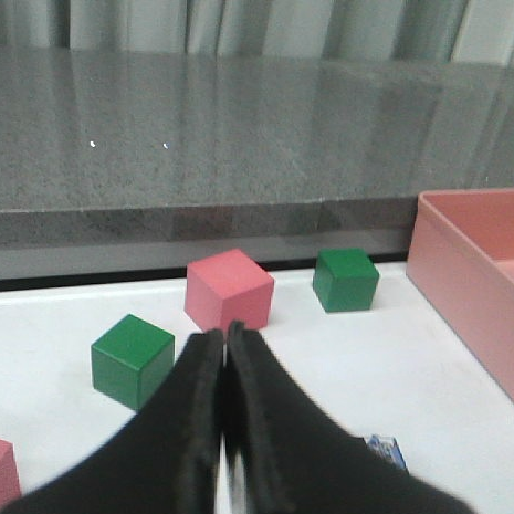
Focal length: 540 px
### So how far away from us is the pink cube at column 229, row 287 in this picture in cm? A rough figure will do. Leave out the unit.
49

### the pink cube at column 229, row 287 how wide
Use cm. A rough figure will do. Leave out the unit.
8

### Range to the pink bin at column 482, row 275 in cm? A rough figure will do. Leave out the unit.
49

